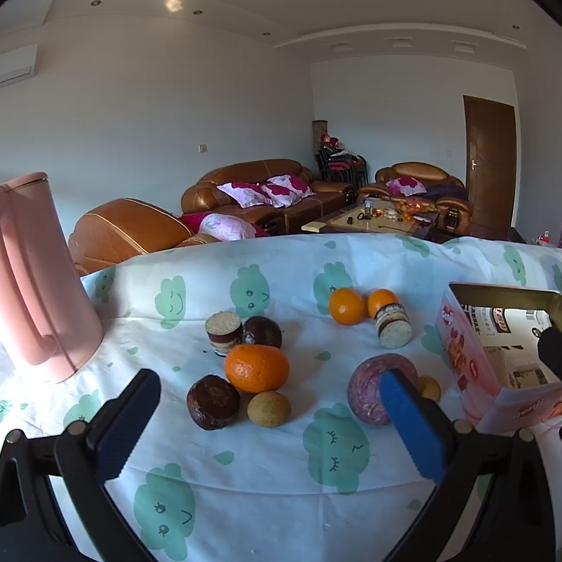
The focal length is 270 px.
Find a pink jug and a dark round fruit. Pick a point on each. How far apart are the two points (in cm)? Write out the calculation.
Pink jug: pixel (44, 319), depth: about 19.3 cm
Dark round fruit: pixel (260, 330), depth: about 23.1 cm
Offset in the image plane: about 21.7 cm
Depth offset = 23.1 - 19.3 = 3.8 cm
Distance = sqrt(offset in the image plane^2 + depth offset^2) = sqrt(21.7^2 + 3.8^2) = 22.0 cm
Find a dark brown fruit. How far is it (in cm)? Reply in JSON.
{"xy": [212, 400], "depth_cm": 17.0}
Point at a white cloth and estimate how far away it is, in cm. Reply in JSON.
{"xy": [253, 500], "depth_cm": 12.2}
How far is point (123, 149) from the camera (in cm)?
182.4
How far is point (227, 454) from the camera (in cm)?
15.3
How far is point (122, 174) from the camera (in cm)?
190.5
